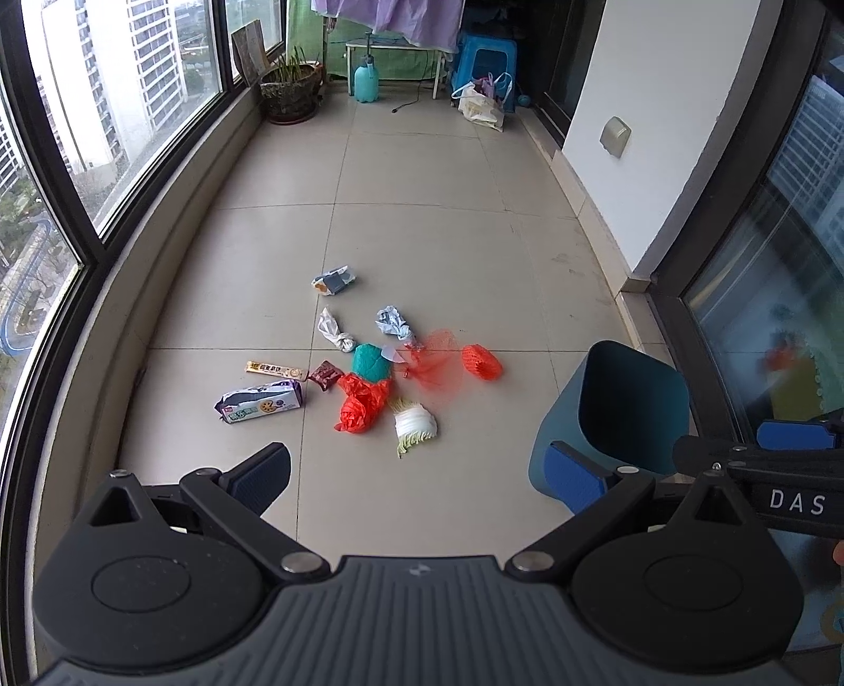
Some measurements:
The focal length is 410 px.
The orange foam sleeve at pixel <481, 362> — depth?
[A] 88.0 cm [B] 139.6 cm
A
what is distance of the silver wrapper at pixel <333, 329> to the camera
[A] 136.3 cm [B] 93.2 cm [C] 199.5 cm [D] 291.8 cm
B
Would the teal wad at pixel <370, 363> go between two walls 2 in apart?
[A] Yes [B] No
B
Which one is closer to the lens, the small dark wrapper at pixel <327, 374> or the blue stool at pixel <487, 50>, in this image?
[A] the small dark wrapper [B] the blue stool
A
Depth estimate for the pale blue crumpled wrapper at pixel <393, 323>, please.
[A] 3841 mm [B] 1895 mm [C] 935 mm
C
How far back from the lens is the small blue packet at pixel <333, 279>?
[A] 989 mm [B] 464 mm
A
